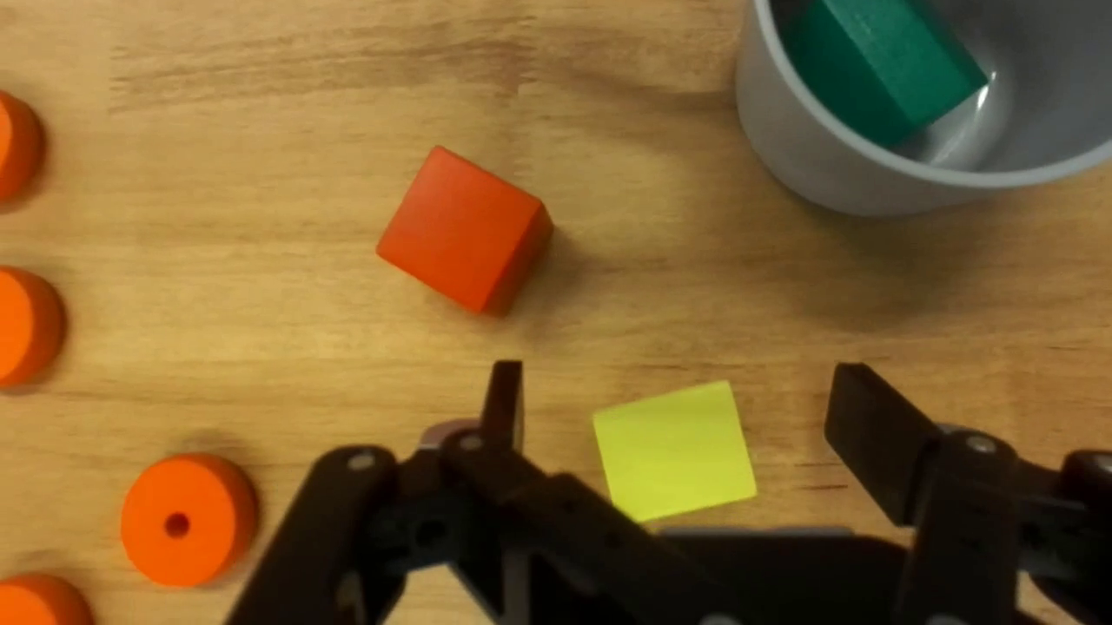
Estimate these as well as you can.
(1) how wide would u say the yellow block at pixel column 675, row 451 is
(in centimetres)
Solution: approximately 3.4 centimetres
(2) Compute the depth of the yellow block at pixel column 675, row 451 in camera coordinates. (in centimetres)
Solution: approximately 15.1 centimetres
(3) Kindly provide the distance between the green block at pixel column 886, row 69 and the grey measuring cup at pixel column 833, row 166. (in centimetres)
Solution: approximately 2.4 centimetres
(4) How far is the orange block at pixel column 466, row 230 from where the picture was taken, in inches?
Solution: approximately 6.3 inches
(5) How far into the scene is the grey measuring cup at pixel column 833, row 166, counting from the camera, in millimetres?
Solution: approximately 139 millimetres
